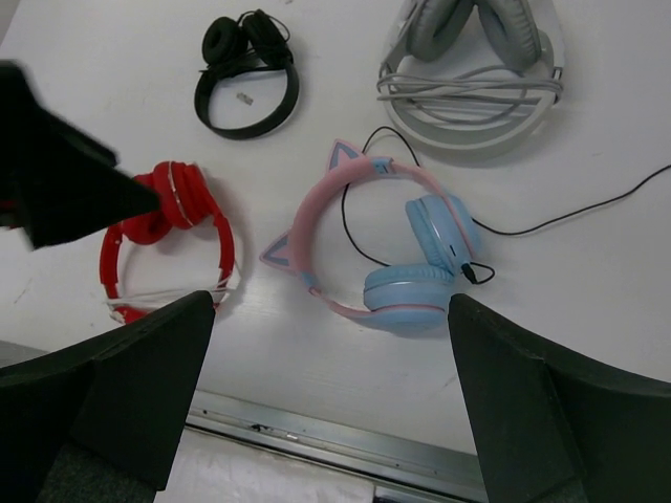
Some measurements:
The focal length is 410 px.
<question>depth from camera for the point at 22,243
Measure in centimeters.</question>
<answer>~60.7cm</answer>
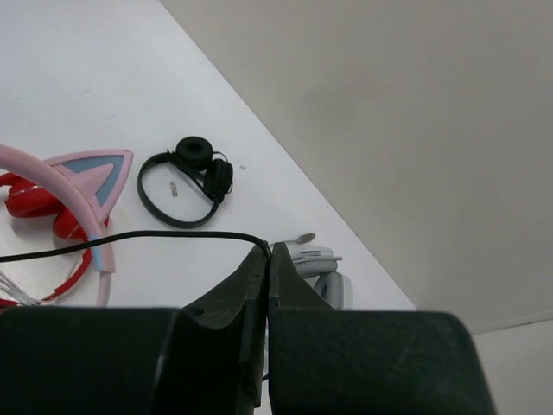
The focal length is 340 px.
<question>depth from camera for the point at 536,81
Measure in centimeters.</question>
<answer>~48.8cm</answer>
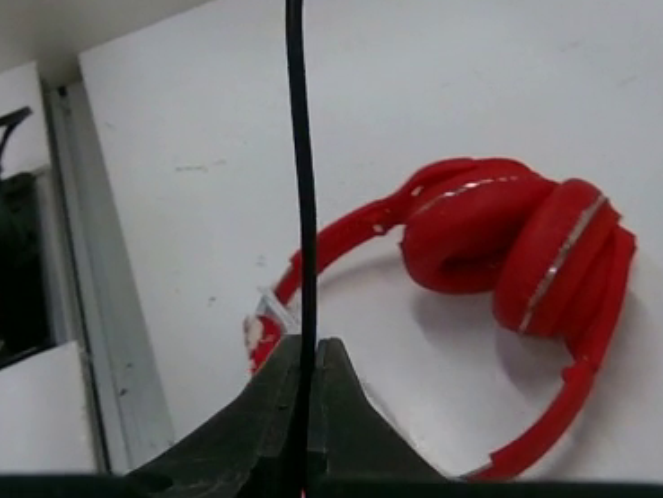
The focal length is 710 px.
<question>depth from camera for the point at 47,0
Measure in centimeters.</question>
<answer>~68.0cm</answer>
